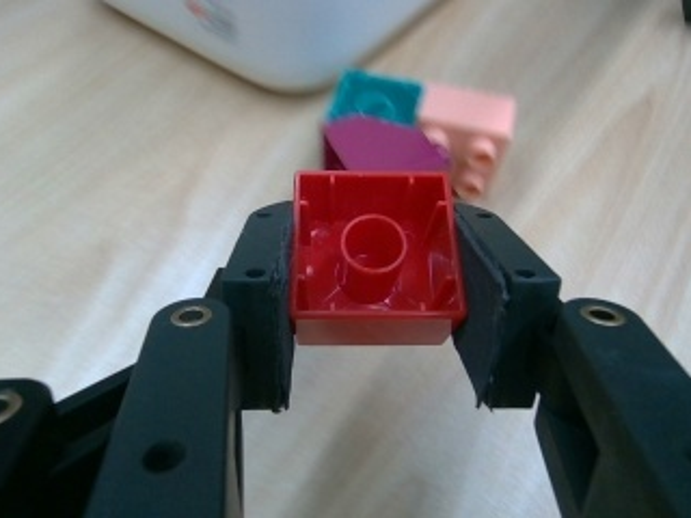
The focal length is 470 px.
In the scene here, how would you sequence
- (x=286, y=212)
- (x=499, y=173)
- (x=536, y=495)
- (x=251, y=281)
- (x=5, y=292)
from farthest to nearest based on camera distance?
(x=499, y=173) → (x=5, y=292) → (x=536, y=495) → (x=286, y=212) → (x=251, y=281)

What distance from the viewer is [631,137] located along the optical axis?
0.196 meters

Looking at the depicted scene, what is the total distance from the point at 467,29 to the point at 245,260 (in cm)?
20.4

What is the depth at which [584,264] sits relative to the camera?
0.164m

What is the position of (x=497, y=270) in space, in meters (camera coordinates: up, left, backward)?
(-0.002, -0.027, -0.083)

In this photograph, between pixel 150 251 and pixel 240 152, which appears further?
pixel 240 152

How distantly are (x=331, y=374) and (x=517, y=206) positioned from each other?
0.309 ft

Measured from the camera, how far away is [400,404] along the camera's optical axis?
13.8cm

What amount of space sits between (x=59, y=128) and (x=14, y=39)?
0.237 feet

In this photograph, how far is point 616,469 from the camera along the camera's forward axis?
5.6 cm

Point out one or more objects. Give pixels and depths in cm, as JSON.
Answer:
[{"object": "white bin", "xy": [283, 37], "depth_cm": 17.4}, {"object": "pink block", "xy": [471, 119], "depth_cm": 15.5}, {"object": "purple block", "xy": [381, 143], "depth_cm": 14.9}, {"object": "red block", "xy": [374, 253], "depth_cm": 11.0}, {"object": "teal block", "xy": [374, 96], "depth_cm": 17.5}, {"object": "wooden table", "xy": [46, 162], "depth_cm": 18.4}]

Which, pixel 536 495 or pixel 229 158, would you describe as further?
pixel 229 158

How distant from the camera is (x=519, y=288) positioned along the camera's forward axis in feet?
0.253

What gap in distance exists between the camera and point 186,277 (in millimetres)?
158

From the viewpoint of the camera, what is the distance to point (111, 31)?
0.749 feet

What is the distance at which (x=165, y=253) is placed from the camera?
0.163 m

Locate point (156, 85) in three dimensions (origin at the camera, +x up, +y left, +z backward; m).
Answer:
(0.078, 0.085, -0.208)
